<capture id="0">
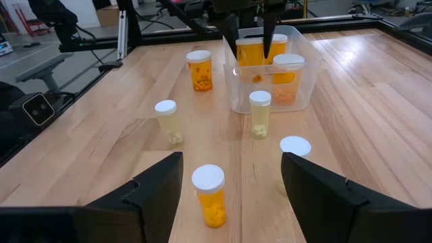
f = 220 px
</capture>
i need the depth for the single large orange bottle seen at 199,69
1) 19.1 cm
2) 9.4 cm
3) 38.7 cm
3)
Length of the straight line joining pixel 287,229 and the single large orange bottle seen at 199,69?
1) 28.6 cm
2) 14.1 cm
1)
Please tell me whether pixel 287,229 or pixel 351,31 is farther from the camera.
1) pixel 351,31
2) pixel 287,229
1)
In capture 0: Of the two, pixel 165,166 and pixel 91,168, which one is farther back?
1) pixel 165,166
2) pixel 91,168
2)
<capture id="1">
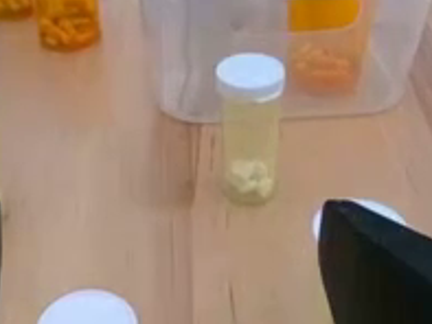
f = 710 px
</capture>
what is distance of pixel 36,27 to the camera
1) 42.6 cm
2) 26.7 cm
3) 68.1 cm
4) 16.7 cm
1)
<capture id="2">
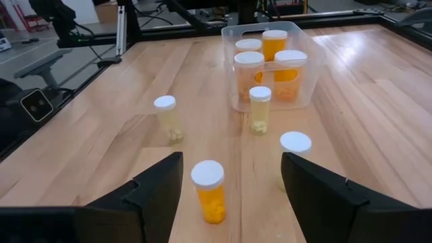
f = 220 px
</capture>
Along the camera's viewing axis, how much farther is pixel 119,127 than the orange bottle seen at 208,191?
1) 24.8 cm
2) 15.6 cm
2)
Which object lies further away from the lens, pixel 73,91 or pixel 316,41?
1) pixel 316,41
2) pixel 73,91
1)
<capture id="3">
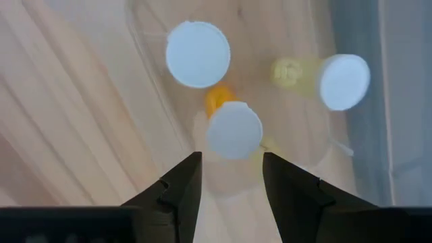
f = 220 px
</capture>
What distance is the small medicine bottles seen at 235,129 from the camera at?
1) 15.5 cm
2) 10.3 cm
2)
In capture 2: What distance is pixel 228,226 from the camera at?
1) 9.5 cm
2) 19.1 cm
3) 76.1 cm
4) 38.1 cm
2)
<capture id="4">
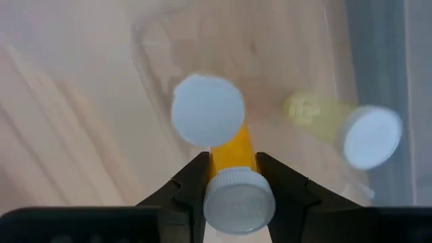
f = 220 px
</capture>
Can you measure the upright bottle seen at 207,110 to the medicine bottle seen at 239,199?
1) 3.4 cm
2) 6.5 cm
1)
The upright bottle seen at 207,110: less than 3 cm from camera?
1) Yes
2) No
2)
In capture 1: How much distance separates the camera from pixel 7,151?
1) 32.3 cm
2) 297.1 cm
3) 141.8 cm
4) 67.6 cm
1)
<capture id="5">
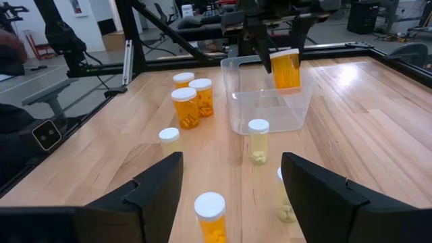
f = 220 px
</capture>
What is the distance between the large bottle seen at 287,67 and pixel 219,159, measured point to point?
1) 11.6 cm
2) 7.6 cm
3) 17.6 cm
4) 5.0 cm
3)
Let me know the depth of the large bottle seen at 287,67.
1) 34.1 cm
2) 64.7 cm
1)
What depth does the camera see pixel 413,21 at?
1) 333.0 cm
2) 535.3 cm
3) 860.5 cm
1)
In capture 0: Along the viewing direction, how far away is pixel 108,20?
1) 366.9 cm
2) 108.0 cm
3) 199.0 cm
1)
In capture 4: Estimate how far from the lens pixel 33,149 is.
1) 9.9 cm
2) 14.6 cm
2)
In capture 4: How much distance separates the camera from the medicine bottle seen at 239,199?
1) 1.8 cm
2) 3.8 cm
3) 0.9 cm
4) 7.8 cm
4)
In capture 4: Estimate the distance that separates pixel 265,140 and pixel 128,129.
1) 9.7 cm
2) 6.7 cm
1)
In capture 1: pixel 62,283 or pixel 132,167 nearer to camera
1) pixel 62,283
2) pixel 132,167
1)
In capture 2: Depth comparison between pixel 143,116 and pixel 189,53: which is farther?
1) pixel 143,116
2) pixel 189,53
2)
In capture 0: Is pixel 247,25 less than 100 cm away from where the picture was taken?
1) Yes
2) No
1)
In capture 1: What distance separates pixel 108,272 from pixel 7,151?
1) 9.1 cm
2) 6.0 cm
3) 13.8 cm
1)
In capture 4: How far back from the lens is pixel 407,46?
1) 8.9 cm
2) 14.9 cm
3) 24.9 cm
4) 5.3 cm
2)
